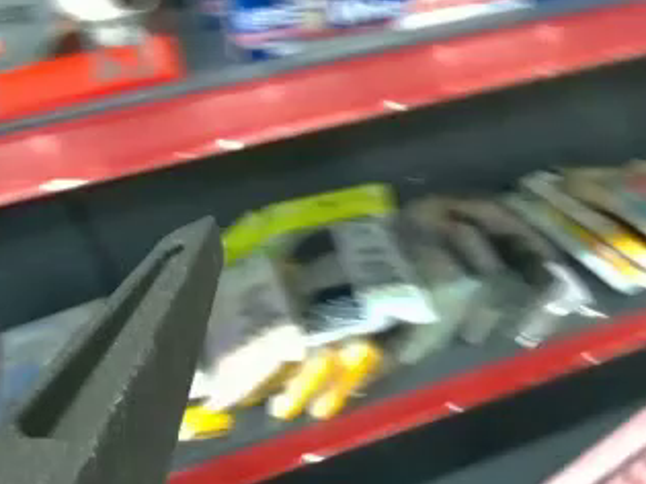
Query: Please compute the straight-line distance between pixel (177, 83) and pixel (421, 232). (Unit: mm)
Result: Somewhere around 464 mm.
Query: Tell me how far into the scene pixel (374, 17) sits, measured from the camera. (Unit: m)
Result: It's roughly 0.503 m from the lens.
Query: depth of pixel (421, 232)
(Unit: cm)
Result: 87.9 cm or so.
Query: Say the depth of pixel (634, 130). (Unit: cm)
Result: It's about 96.5 cm away.
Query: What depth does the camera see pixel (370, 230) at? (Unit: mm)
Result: Maybe 824 mm.
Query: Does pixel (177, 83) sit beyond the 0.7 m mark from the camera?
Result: nope
